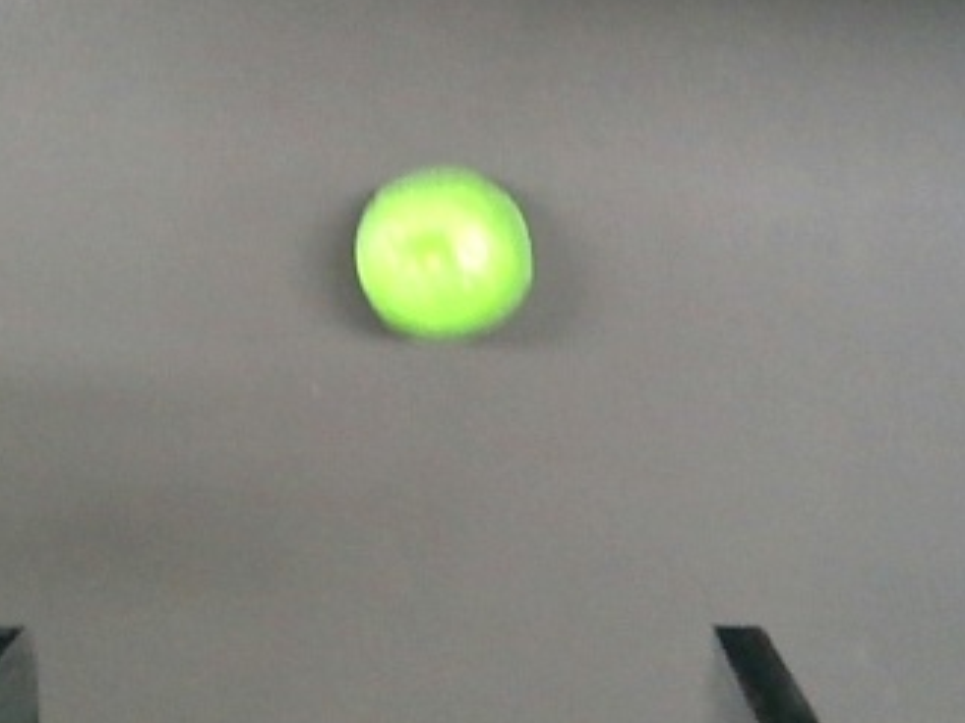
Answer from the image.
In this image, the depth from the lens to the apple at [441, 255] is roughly 46.3 cm.
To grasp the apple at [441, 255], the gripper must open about 7.6 cm.
